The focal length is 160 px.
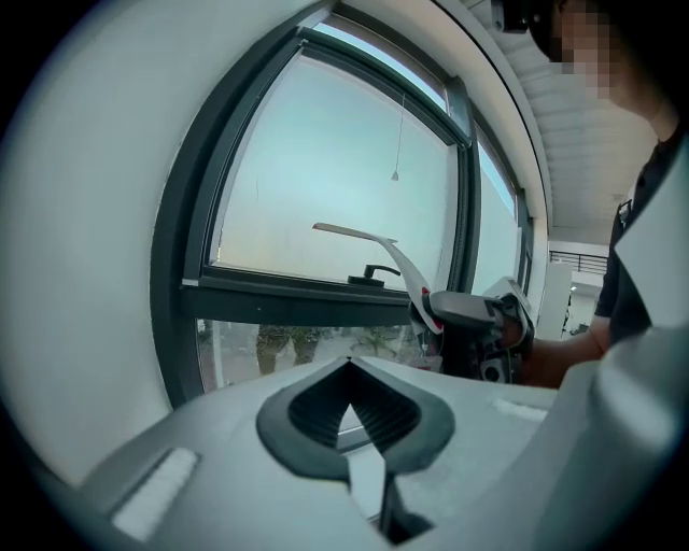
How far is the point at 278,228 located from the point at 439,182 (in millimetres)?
684

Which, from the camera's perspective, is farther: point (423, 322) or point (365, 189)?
point (365, 189)

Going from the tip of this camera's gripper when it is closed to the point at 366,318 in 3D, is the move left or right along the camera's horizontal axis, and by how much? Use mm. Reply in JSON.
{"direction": "right", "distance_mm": 43}

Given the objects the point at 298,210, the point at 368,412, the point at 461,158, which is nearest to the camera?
the point at 368,412

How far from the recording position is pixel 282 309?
0.318m

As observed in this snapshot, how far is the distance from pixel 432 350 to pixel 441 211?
0.668 m

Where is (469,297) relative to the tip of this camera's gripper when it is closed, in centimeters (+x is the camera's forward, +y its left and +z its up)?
(2.2, -10.8, 3.5)

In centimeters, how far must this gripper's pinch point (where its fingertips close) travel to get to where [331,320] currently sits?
26.8

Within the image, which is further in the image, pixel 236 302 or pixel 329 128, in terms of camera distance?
pixel 329 128

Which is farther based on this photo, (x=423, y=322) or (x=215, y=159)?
(x=215, y=159)

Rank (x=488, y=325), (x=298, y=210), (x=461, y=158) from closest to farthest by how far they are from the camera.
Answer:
1. (x=488, y=325)
2. (x=298, y=210)
3. (x=461, y=158)

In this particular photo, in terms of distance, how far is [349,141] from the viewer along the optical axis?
409mm

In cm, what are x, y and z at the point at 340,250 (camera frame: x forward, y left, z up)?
(42.9, 1.7, 7.4)

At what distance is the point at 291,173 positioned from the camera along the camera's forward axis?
1.166ft

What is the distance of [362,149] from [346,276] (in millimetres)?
404

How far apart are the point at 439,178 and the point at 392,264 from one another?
484mm

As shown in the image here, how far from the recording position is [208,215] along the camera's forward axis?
0.227 meters

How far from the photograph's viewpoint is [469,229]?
0.566 metres

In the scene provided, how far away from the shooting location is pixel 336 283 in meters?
0.389

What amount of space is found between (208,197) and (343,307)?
358mm

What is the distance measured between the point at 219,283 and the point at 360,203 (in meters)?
0.403

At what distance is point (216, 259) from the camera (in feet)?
0.982

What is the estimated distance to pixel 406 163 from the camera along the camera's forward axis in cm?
51.0

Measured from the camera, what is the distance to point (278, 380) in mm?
73

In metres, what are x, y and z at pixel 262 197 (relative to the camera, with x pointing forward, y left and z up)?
(0.334, 0.199, 0.190)

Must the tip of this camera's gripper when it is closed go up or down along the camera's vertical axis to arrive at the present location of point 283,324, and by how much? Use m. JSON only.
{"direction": "down", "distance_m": 0.045}

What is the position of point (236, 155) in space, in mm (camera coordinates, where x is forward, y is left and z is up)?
(253, 232, 257)
